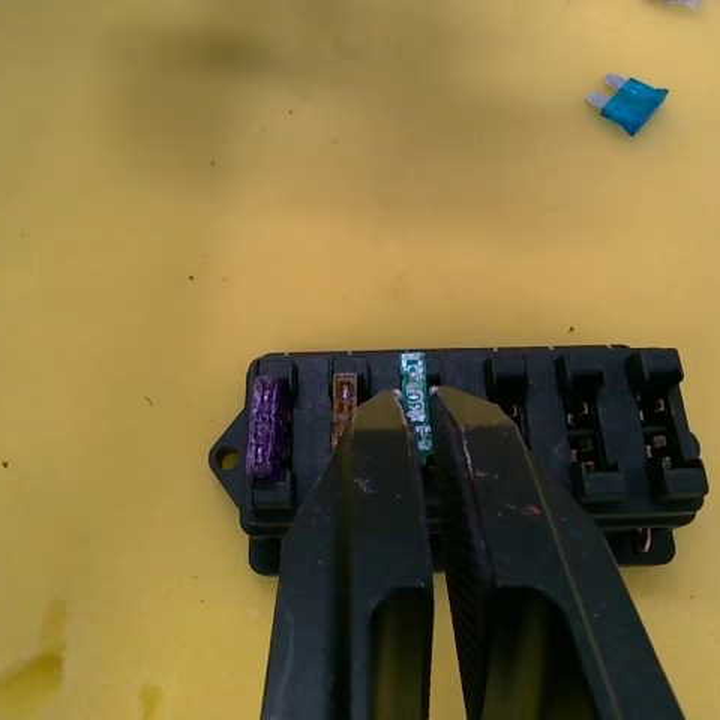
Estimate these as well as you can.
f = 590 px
(1) What's the end-to-end length of the purple fuse at (270, 393)?
Solution: 2.1 centimeters or so.
(2) Please compute the straight-line distance between the purple fuse at (270, 393) and the green fuse at (411, 360).
Solution: It comes to 3.1 centimeters.
